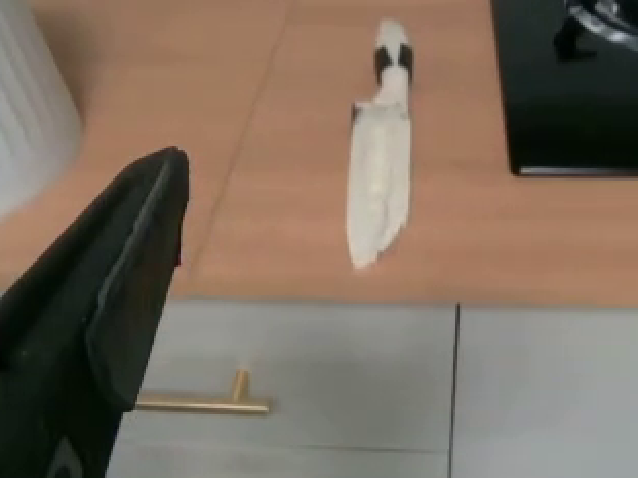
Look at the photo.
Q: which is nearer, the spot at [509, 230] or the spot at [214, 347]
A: The spot at [509, 230]
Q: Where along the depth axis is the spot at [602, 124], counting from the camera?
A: 49.6 cm
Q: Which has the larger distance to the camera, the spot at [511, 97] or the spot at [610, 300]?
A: The spot at [511, 97]
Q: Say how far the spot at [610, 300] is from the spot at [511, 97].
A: 19.7 cm
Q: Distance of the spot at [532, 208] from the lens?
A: 44.4 cm
